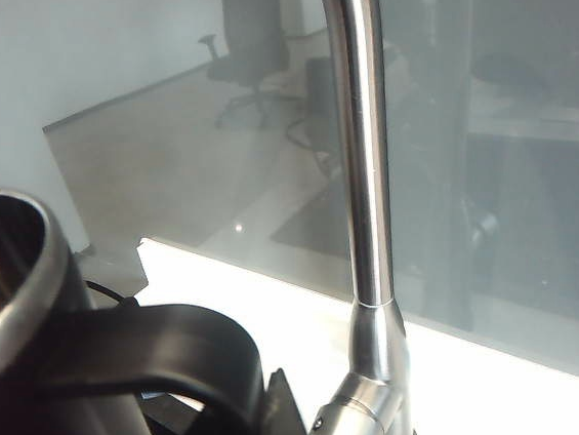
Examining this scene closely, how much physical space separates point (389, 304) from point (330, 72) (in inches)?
5.84

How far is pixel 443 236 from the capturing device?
0.312 meters

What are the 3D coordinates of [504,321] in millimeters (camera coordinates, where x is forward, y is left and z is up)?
(321, -149, -72)

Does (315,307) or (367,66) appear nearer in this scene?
(367,66)

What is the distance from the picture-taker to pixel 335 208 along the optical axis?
1.135ft

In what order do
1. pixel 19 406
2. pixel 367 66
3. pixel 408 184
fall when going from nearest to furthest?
pixel 19 406, pixel 367 66, pixel 408 184

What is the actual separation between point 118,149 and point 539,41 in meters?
0.374

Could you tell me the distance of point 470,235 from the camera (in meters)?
0.302

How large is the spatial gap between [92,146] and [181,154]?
0.128 m

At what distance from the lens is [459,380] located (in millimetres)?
353

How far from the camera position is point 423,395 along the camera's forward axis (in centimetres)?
37.9

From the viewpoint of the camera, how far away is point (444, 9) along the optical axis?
241 millimetres

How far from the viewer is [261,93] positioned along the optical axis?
32.9cm

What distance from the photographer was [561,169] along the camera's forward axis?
0.251m

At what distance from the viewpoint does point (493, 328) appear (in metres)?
0.329

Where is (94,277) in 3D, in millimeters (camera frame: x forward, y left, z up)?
(633, 259, -80)

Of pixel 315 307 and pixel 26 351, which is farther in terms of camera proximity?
pixel 315 307

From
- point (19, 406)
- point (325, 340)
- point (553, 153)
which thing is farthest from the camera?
point (325, 340)

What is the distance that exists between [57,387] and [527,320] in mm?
312

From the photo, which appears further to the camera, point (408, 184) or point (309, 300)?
point (309, 300)

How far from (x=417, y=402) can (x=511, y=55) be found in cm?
27.1

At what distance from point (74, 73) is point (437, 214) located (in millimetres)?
348

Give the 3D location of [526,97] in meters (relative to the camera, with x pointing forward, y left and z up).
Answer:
(0.243, -0.125, 0.063)
